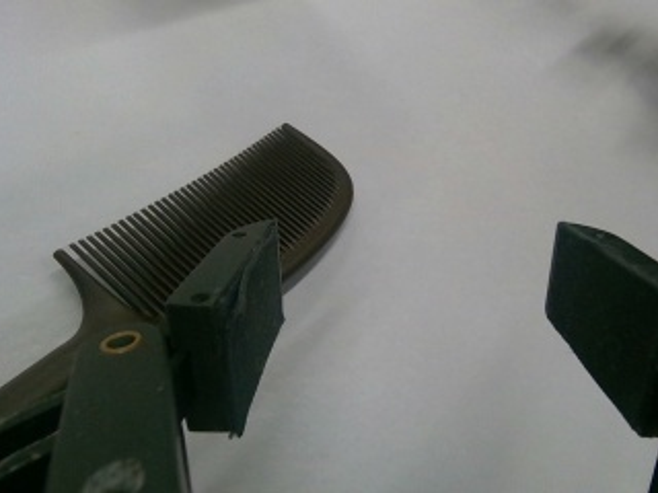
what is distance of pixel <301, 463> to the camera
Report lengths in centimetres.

That's 13.6 centimetres.

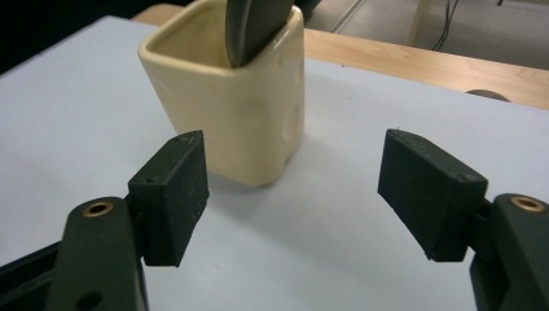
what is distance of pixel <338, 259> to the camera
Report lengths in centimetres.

That's 18.8 centimetres.

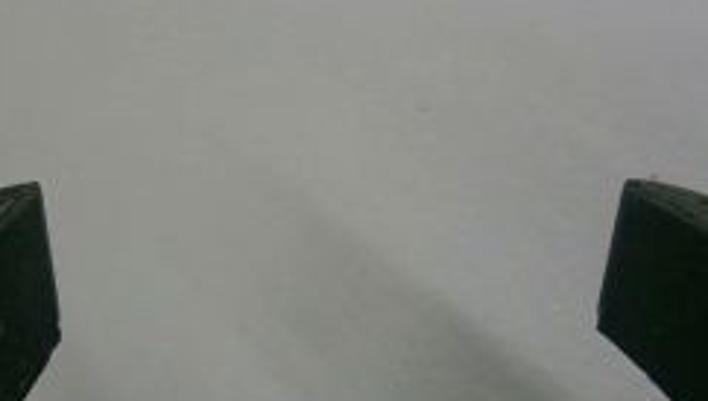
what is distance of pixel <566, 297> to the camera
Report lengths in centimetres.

That's 14.3 centimetres.

